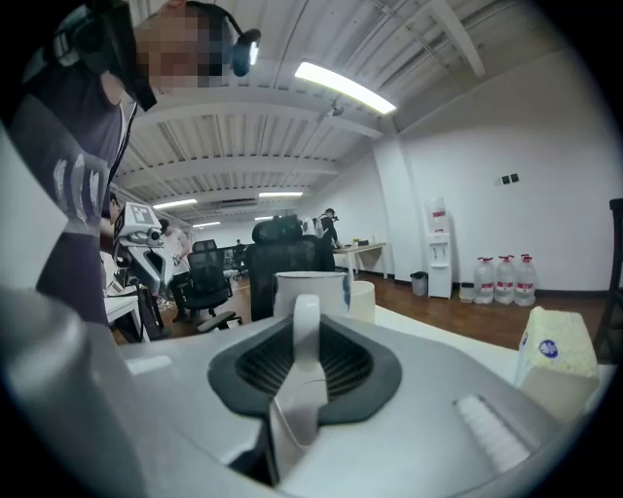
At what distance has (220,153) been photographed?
2.317 metres

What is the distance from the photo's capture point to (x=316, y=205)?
4778mm

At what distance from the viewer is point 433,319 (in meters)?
1.175

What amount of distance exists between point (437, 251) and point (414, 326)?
185.2 cm

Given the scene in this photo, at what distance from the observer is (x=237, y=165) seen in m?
2.576

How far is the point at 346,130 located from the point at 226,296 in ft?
10.875

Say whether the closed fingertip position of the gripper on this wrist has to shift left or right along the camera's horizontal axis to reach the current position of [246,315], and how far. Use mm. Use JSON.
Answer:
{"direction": "left", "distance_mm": 947}

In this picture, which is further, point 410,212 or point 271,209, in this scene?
point 271,209

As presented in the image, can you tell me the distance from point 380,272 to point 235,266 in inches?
182.14

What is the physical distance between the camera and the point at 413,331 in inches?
9.94

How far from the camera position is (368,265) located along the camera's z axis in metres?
3.187

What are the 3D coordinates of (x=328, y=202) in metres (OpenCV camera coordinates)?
(0.552, -1.224, 4.202)

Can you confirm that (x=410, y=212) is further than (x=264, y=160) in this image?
No

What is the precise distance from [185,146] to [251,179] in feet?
6.328

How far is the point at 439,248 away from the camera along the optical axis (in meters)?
1.484

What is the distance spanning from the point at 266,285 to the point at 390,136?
279.5cm

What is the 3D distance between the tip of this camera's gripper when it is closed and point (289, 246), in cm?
76.2

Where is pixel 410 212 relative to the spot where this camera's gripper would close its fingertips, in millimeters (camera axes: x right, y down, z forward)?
(1521, -535, 1837)

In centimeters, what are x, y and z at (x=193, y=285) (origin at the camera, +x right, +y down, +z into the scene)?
(-149.0, 52.6, 156.6)

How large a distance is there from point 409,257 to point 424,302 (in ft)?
2.456

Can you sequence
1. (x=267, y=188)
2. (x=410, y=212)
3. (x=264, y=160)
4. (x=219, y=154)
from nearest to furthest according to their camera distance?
(x=410, y=212) → (x=219, y=154) → (x=264, y=160) → (x=267, y=188)

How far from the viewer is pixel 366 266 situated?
325.5 cm

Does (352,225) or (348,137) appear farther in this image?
(352,225)

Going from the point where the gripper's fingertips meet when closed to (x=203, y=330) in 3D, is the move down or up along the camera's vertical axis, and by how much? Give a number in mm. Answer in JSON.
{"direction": "down", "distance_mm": 352}

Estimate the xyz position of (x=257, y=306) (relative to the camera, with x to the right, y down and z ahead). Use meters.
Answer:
(-0.312, 0.374, 0.817)

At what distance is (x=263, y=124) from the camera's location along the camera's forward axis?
1.910m

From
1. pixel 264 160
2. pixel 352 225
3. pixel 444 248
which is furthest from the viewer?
pixel 352 225
